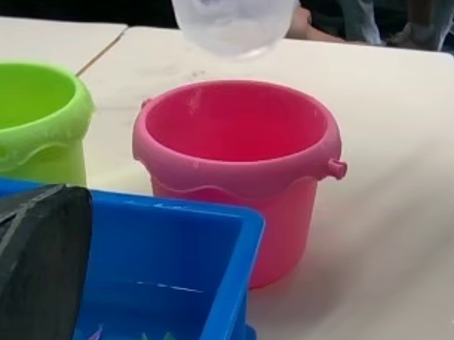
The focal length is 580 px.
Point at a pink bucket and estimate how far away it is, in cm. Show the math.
Location: (244, 143)
Edges: (175, 89), (311, 218)
Size in the image = √((311 - 175)² + (218 - 89)²) = 187 px
Actual size ≈ 11.0 cm
Depth = focal length × actual size / size in the image = 580 × 11.0 / 187 = 34.1 cm
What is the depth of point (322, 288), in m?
0.335
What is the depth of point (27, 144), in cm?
29.9
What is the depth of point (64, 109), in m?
0.317
